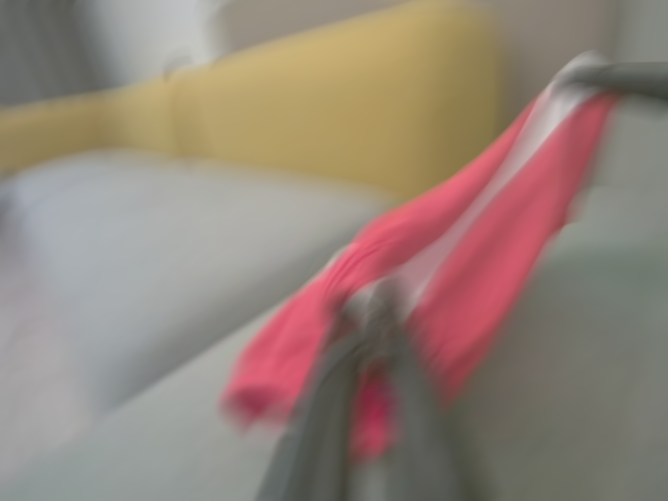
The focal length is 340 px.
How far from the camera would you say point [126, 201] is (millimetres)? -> Estimated at 841mm.
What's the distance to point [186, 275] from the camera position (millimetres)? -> Maybe 479mm.
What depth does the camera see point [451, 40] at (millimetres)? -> 599mm.
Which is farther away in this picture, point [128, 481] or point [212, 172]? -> Point [212, 172] is deeper.
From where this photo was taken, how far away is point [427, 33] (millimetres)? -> Point [427, 33] sits about 592mm away.
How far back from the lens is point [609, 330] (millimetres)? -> Approximately 219mm.
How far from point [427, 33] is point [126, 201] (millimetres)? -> Estimated: 744mm.
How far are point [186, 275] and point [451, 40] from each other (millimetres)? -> approx 595mm
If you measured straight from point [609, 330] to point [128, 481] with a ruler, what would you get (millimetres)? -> I'd say 326mm.
